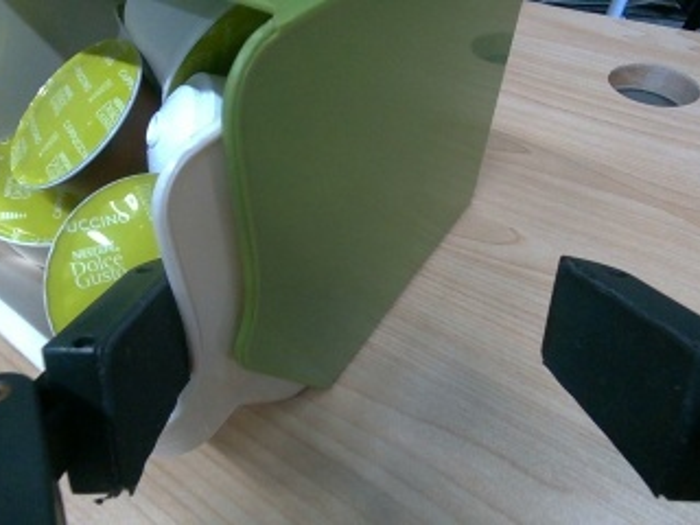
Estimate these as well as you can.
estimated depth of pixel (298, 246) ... 4.1 in
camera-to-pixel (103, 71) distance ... 5.0 in
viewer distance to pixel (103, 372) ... 2.3 in
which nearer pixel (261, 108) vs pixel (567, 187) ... pixel (261, 108)
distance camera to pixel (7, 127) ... 6.4 in
